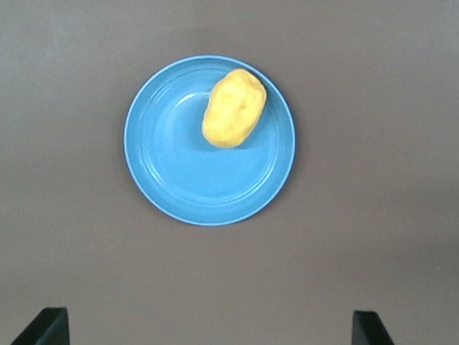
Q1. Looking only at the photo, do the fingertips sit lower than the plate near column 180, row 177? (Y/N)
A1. Y.

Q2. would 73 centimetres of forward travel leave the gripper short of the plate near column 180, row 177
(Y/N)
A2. N

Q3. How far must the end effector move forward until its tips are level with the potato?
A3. About 37.1 centimetres along the axis.

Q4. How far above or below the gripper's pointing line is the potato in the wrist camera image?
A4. Move 5.8 centimetres up.

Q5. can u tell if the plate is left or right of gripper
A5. Going by the photo, left.

